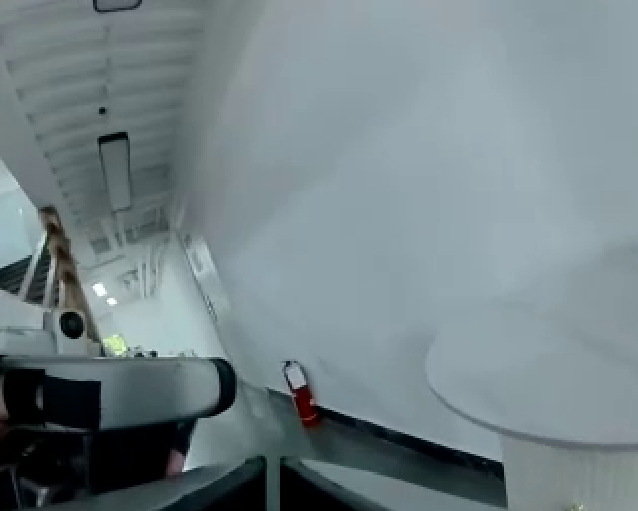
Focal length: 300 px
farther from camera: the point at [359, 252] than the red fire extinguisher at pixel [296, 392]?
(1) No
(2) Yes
(1) No
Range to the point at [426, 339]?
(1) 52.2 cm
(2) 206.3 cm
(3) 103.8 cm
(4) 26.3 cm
(3) 103.8 cm
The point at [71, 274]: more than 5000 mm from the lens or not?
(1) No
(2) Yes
(1) No
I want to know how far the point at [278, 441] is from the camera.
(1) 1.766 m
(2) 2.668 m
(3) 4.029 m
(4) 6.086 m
(1) 1.766 m
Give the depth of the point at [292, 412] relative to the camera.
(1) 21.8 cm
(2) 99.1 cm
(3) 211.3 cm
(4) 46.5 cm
(3) 211.3 cm
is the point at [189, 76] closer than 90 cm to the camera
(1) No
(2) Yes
(1) No
